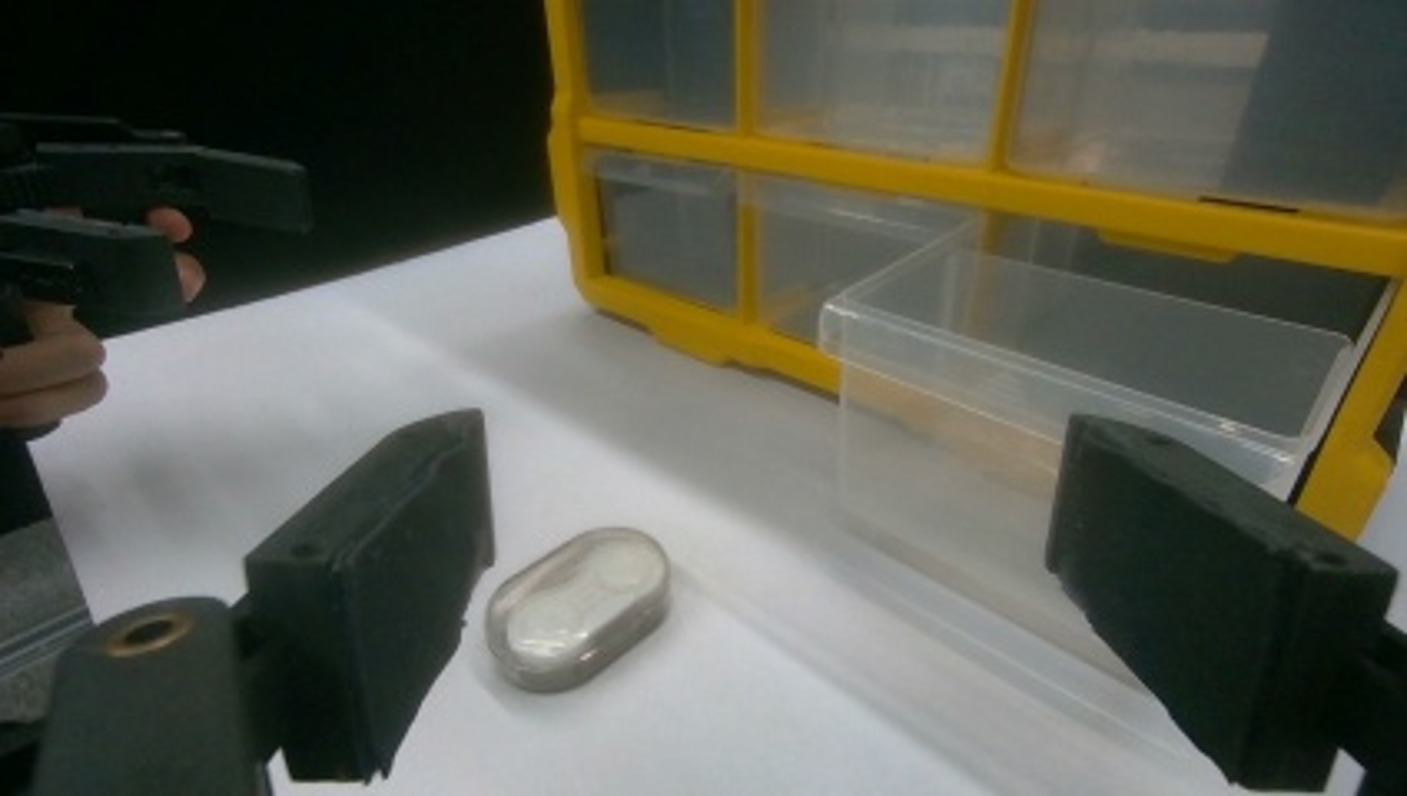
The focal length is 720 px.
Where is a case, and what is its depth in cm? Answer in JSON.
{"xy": [582, 608], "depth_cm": 22.3}
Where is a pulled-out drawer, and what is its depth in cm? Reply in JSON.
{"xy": [1063, 399], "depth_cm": 16.1}
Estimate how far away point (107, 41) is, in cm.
41.2
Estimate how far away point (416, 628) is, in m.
0.075
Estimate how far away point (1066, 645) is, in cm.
22.1
